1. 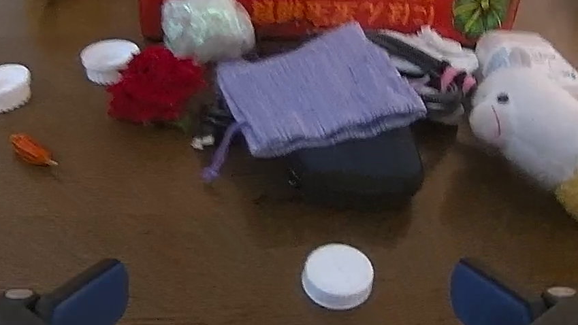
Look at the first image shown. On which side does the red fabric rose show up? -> left
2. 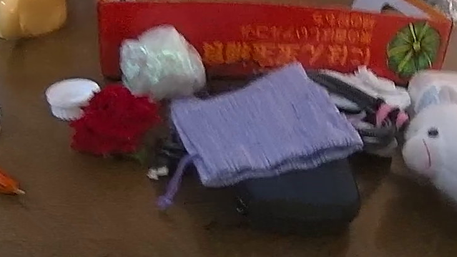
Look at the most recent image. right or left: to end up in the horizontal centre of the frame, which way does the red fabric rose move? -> right
